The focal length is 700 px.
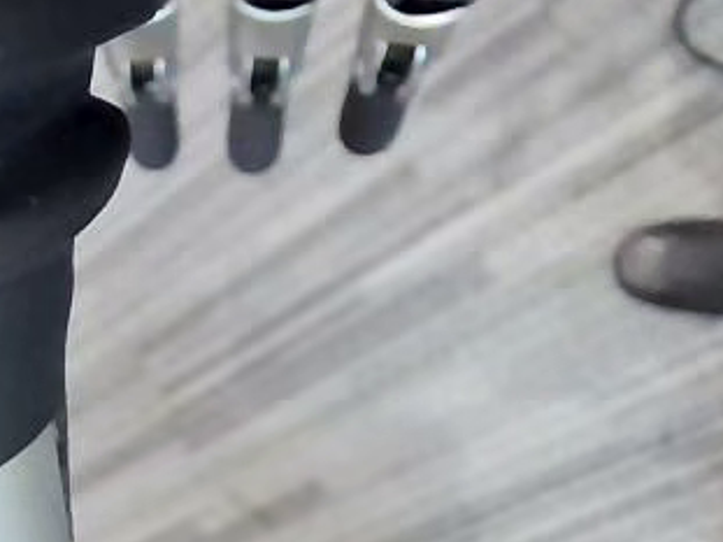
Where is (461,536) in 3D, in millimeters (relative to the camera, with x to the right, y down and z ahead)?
(86, 239, 671)

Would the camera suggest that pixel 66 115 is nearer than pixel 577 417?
Yes

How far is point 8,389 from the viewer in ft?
0.222

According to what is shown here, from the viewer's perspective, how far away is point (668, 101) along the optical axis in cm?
60.5

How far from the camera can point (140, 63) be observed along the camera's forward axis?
134 mm

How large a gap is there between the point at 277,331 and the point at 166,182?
0.212 m

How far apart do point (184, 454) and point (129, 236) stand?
25.6 cm

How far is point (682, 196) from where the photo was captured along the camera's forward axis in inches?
23.82

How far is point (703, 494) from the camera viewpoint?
0.612 meters

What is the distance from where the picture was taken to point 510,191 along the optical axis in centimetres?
64.1

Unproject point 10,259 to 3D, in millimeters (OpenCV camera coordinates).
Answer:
(-30, -1, 56)

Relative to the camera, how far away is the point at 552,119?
0.629m

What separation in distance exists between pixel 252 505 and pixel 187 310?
0.715 feet

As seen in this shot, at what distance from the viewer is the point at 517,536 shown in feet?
2.153

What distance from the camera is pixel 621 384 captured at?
24.61 inches

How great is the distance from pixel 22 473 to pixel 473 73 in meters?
0.618

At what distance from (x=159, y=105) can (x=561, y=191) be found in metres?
0.512

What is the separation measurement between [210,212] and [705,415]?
18.80 inches

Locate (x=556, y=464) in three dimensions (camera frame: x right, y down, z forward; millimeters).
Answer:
(160, 163, 643)

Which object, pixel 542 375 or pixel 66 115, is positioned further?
pixel 542 375

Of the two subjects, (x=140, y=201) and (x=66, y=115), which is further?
(x=140, y=201)
